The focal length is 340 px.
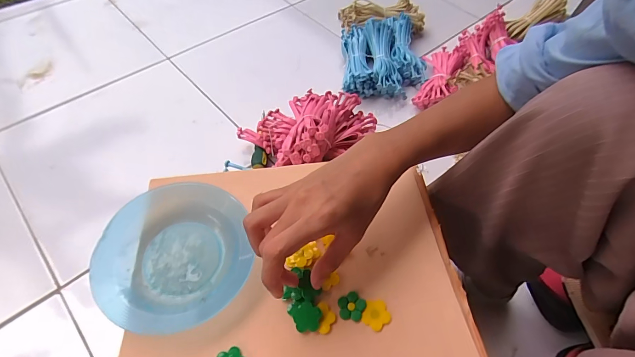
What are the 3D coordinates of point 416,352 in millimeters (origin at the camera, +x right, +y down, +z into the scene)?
(80, 141, 272)

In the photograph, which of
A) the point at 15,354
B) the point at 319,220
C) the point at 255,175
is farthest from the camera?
the point at 15,354

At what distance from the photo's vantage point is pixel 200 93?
29.43 inches

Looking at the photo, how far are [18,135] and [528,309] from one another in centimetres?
98.1

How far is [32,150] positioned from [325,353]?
746 millimetres

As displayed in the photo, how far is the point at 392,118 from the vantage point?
0.79 metres

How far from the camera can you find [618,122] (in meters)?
0.21

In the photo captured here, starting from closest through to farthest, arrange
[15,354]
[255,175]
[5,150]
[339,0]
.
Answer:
[255,175]
[15,354]
[5,150]
[339,0]

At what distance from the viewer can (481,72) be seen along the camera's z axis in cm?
72.8

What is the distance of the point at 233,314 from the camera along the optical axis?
0.28 meters

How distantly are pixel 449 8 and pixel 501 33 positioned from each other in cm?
55.1

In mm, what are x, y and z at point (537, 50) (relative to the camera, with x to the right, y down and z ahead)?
(188, -109, 286)

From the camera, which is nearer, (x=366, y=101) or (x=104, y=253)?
(x=104, y=253)

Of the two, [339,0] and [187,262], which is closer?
[187,262]

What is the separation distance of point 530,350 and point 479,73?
0.53 metres

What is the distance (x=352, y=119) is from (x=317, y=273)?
424 mm

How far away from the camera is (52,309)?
1.985 feet

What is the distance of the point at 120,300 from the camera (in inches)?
10.40

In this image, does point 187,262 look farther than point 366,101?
No

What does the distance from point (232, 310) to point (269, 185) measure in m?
0.13

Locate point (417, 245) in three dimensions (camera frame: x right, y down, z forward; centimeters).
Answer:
(9.5, 6.4, 31.9)

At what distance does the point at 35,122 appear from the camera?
26.76 inches

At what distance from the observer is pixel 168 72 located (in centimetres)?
76.5
